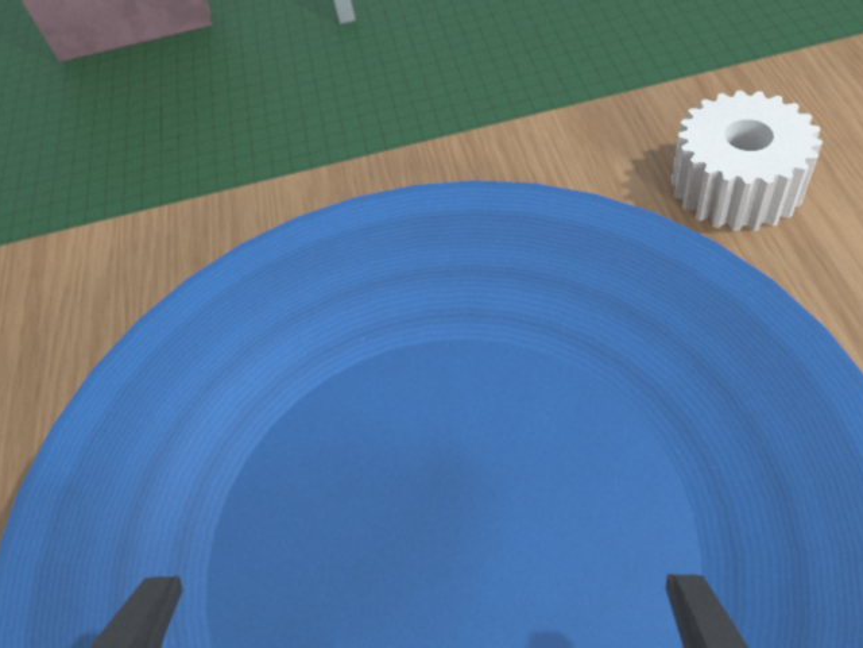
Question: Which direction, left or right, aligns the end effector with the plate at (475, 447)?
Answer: Pretty sure it's right.

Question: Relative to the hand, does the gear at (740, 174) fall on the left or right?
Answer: Right, judging by the image.

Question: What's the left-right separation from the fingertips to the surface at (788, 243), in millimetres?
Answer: It comes to 111 millimetres right.

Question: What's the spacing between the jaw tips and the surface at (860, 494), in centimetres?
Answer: About 10.3 centimetres from the surface at (860, 494).

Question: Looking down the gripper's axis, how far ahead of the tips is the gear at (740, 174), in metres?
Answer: Estimated 0.117 metres.

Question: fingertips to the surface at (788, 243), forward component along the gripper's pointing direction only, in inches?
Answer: About 4.6 inches, forward only.

